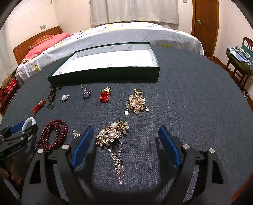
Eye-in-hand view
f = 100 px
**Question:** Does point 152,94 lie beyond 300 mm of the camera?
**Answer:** No

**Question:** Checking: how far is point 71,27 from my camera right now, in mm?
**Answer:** Its depth is about 1416 mm.

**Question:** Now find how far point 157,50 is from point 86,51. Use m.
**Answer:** Somewhere around 0.315 m.

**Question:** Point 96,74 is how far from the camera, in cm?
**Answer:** That's 21.2 cm.

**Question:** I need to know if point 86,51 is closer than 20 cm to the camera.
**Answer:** No

